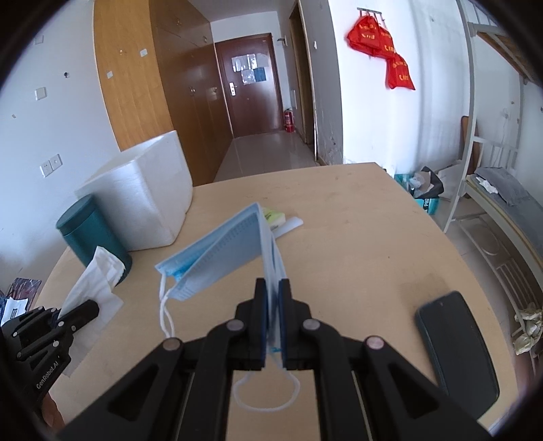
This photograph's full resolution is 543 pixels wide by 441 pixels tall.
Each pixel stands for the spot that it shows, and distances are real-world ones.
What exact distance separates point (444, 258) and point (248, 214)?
11.04 inches

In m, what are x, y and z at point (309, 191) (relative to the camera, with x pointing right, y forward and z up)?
(0.074, 0.400, 0.079)

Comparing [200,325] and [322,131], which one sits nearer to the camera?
[200,325]

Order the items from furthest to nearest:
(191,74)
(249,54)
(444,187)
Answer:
(249,54) > (191,74) > (444,187)

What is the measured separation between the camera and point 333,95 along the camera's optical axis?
1301mm

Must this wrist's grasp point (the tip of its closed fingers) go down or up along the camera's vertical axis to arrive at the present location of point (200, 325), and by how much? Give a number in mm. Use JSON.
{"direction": "down", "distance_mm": 72}

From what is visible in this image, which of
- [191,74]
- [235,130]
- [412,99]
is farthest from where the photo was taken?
[235,130]

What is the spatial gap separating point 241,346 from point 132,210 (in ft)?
0.999

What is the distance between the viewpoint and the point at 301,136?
302.9cm

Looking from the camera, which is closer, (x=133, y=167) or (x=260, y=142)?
(x=133, y=167)

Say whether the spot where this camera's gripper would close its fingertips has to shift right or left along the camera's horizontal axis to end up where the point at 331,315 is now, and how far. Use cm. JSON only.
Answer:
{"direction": "right", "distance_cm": 6.2}

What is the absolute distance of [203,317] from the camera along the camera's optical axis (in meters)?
0.221

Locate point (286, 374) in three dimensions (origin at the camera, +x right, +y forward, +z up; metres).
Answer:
(0.013, 0.161, -0.134)

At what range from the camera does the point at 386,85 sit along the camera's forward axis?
1.071 meters

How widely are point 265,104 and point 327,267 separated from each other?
3909 mm

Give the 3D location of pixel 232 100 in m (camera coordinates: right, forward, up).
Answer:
(-0.735, 3.251, 2.407)

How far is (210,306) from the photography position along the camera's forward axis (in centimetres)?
23.2

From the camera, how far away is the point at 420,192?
4.393 ft

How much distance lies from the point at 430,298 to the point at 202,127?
240.4cm

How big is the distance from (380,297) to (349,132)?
146.0 cm

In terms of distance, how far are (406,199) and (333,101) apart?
140.8cm

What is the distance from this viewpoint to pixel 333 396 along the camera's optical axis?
0.042 m

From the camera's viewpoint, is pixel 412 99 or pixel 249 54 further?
pixel 249 54

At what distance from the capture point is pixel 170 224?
326 millimetres

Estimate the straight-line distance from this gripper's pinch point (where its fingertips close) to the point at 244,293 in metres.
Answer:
0.123

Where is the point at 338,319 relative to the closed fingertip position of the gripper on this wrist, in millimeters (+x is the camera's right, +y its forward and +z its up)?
(69, 68, -56)

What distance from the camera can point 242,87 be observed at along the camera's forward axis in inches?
121.62
